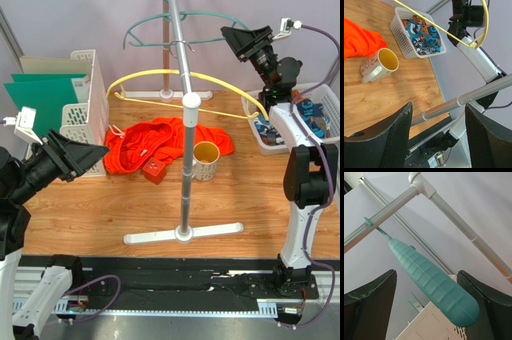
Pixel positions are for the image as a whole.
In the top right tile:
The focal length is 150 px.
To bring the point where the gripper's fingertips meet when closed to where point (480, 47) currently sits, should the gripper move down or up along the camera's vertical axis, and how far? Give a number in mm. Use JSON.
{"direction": "up", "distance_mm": 148}

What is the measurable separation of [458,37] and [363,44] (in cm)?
35.9

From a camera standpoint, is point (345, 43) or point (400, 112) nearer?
point (400, 112)

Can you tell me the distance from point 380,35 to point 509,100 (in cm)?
72.1

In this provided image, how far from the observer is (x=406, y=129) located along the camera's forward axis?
0.384ft

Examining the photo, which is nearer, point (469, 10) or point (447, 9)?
point (469, 10)

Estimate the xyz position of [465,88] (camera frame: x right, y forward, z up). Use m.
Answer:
(0.229, 0.909, -0.029)

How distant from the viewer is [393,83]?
688 mm

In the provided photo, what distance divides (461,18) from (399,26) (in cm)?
33.9

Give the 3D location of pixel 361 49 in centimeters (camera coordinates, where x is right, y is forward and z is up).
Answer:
(-24.6, 57.9, 12.5)

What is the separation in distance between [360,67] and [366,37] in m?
0.127

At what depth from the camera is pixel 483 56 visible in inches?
19.95

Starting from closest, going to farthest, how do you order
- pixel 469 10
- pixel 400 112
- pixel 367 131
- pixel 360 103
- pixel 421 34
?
pixel 367 131, pixel 400 112, pixel 469 10, pixel 360 103, pixel 421 34

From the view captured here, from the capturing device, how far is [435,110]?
13.79 inches

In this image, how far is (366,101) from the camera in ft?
1.836

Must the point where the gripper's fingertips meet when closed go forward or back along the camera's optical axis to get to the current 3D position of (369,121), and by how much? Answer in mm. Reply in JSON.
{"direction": "forward", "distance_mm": 391}

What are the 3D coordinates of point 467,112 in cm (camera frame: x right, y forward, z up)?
(3.3, 12.7, -2.4)

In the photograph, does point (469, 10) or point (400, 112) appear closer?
point (400, 112)

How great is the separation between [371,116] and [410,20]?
0.518 metres

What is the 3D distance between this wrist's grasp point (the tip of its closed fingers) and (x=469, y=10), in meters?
0.455

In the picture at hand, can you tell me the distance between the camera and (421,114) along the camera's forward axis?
377 millimetres

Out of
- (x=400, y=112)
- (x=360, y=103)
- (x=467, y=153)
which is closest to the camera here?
(x=400, y=112)

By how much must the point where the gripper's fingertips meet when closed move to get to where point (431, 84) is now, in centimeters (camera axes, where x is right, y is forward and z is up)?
(0.8, 75.6, 1.9)

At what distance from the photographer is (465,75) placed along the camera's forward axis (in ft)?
2.967

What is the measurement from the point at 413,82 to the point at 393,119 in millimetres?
693

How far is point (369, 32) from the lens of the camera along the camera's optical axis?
2.061 feet

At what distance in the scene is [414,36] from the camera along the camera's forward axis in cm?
76.0
